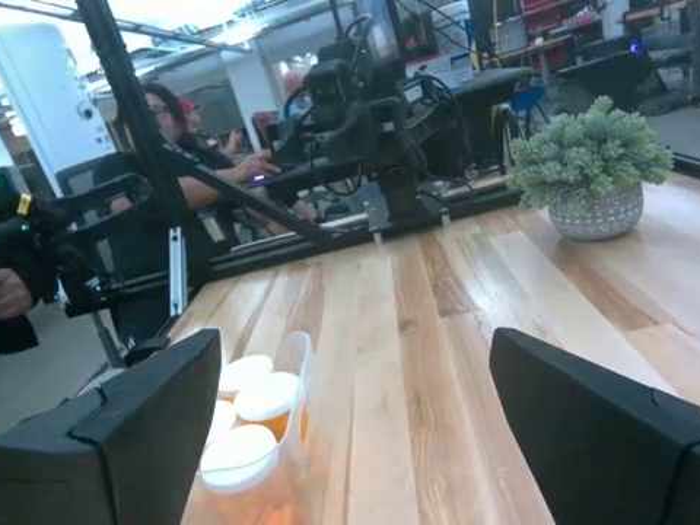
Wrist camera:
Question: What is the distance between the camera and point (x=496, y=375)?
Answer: 10.8 centimetres

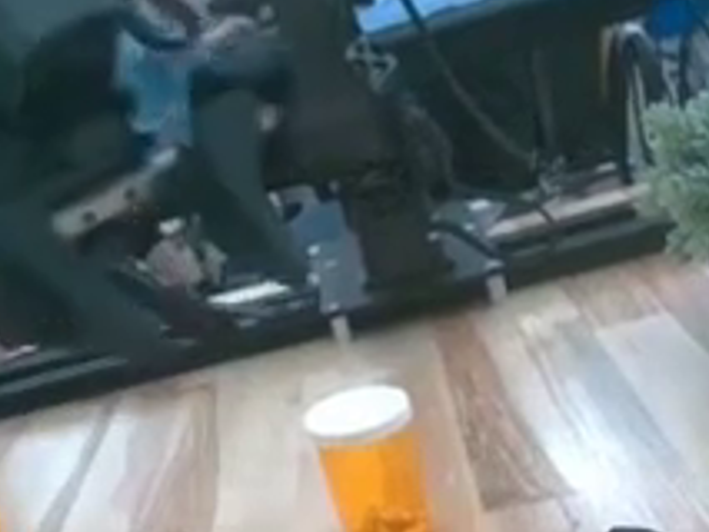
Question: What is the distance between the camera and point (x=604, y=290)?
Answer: 71.5 centimetres

